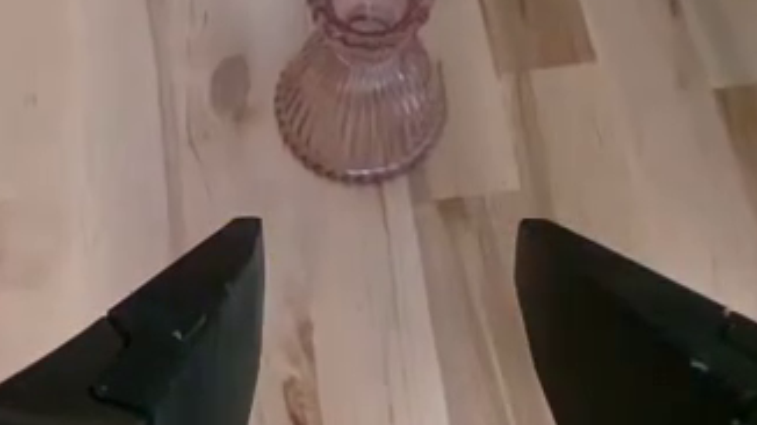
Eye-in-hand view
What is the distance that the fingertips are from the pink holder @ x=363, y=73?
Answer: 15.6 cm
